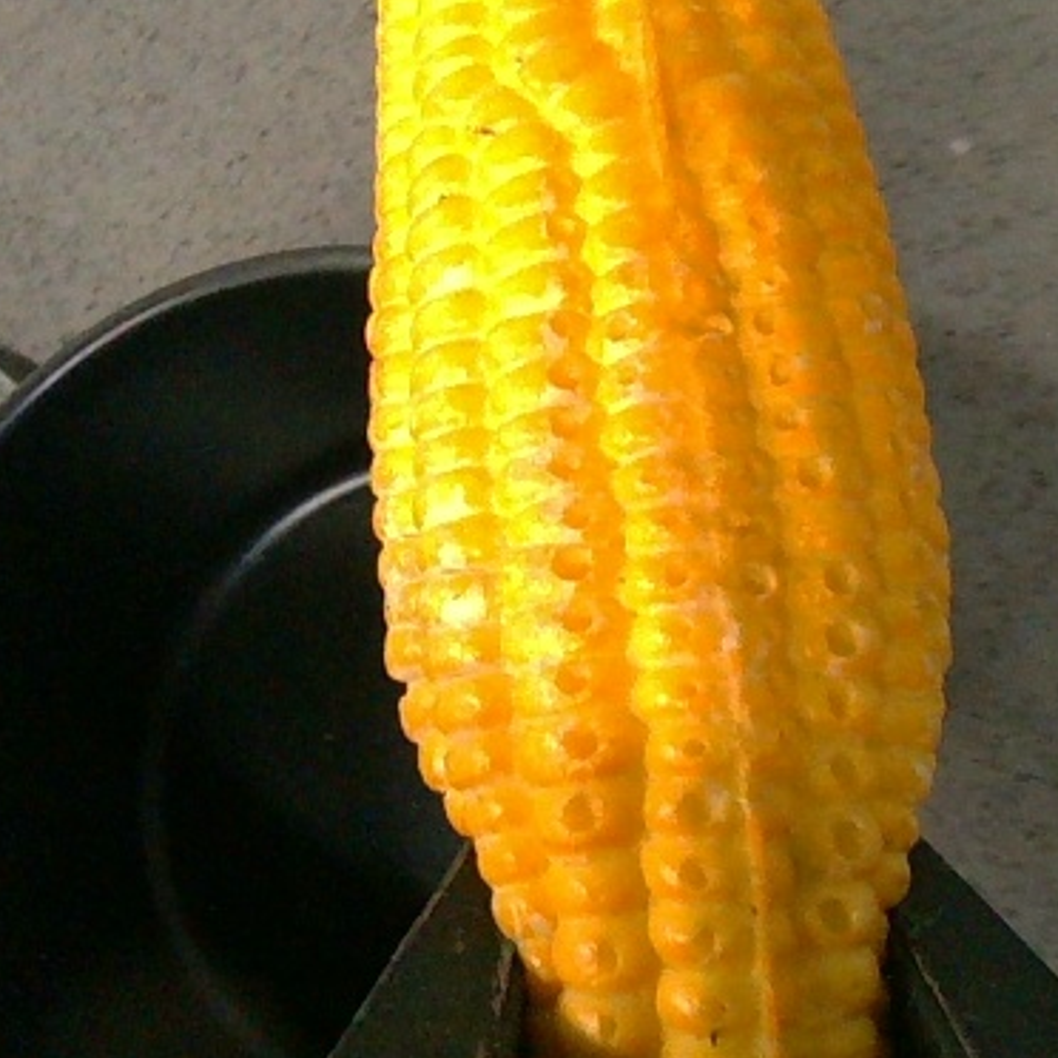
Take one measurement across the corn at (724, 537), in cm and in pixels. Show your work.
Real size ≈ 4.2 cm
Edge pixels: (382, 537), (945, 537)
Size in the image = 945 - 382 = 563 px
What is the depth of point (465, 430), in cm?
8.1
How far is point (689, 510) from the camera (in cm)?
7.5
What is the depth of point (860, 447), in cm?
8.2
